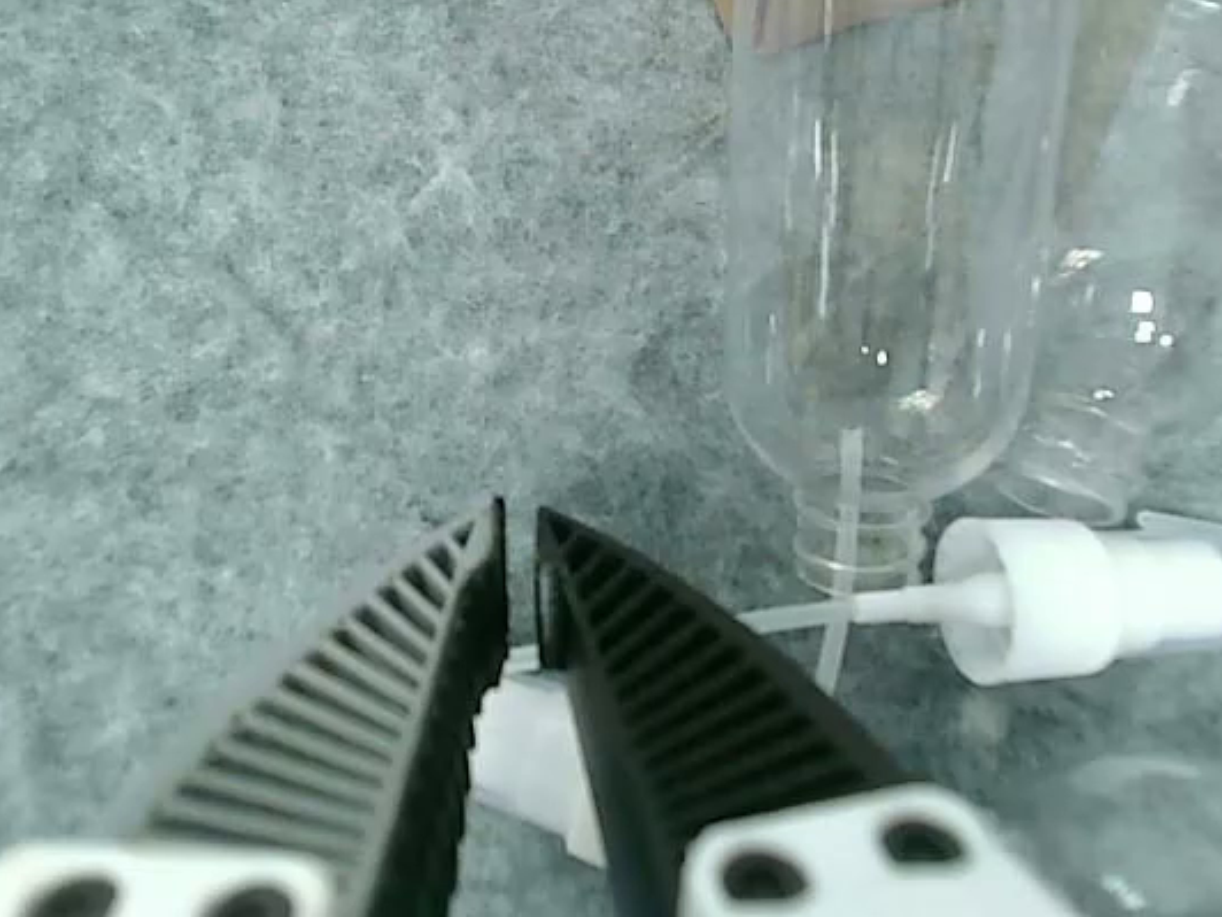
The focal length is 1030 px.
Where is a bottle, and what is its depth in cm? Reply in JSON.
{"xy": [848, 102], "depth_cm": 16.2}
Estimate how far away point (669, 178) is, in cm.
16.2
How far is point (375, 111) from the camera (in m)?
0.17
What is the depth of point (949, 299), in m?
0.15
